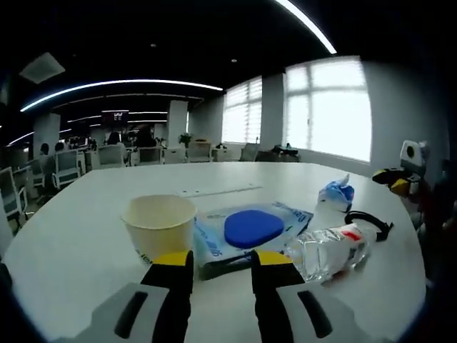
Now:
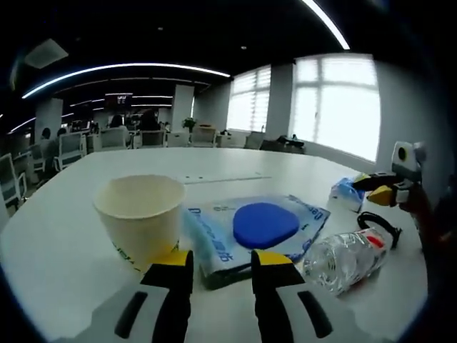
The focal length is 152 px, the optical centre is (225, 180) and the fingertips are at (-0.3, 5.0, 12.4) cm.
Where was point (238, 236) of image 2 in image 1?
[228, 238]
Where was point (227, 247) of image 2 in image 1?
[218, 246]
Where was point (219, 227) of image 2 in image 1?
[212, 231]
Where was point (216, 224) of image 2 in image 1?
[209, 228]
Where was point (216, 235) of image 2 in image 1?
[208, 237]
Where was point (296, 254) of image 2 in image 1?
[279, 250]
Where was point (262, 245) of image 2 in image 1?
[249, 244]
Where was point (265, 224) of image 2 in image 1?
[253, 227]
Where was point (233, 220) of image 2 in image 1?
[224, 225]
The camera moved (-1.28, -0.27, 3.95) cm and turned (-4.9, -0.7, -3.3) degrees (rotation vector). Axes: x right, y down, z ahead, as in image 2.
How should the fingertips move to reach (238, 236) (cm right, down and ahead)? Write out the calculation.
In image 1: (228, 238)
Lens distortion: small
Without the rotation = (228, 238) rotated by (4.9, 0.7, 3.3) degrees = (227, 224)
Shift in y = 224 - 236 = -12 px
Pixels from centre = 224 - 180 = 44 px
Depth = (focal length × move down - pixels from centre × move ahead) / shift = (152 × (-0.27) - 44 × 3.95) / (-12) = (-41.04 - 173.8) / (-12) = -214.84 / (-12) = 17.9 cm
Right of the camera ≈ 1.6 cm
Down from the camera ≈ 6.9 cm
From the fingertips = (right, down, depth) - fingertips = (1.6, 6.9, 17.9) - (-0.3, 5.0, 12.4) = (1.9, 1.9, 5.5) cm
If I closed now, would that point be between the fingertips? no
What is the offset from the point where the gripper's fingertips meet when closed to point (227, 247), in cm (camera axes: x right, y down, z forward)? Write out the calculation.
In image 1: (218, 246)
Lens distortion: small
Without the rotation = (218, 246) rotated by (4.9, 0.7, 3.3) degrees = (217, 231)
Shift in y = 231 - 247 = -16 px
Pixels from centre = 231 - 180 = 51 px
Depth = (focal length × move down - pixels from centre × move ahead) / shift = (152 × (-0.27) - 51 × 3.95) / (-16) = (-41.04 - 201.45) / (-16) = -242.49 / (-16) = 15.2 cm
Right of the camera ≈ 0.2 cm
Down from the camera ≈ 7.1 cm
From the fingertips = (right, down, depth) - fingertips = (0.2, 7.1, 15.2) - (-0.3, 5.0, 12.4) = (0.5, 2.1, 2.8) cm
If I closed now, would that point be between the fingertips? no
